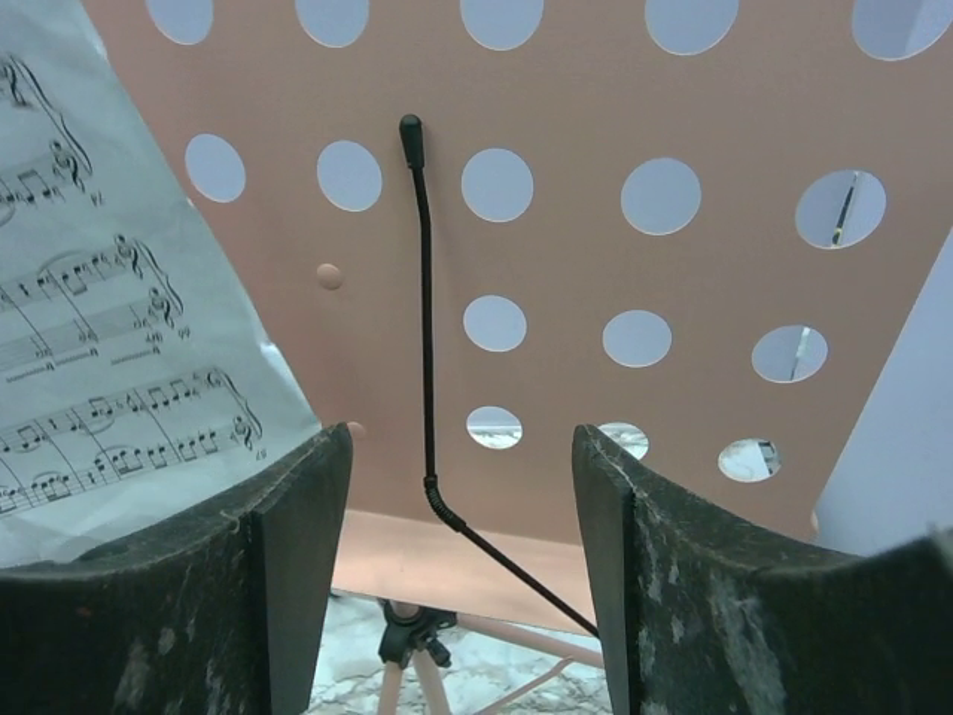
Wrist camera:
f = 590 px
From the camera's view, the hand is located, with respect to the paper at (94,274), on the right.
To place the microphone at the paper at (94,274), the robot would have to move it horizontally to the left in the image.
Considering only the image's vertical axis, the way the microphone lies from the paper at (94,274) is up.
